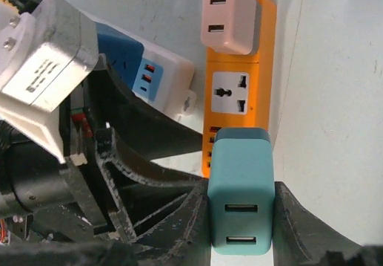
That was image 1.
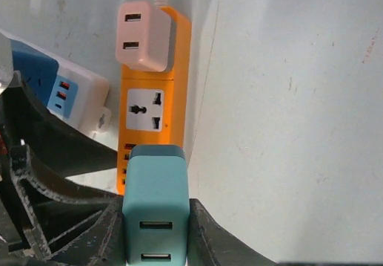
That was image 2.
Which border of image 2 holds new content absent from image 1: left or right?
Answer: right
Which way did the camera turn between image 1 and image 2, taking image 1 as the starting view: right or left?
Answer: right
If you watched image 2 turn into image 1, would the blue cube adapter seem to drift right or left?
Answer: right
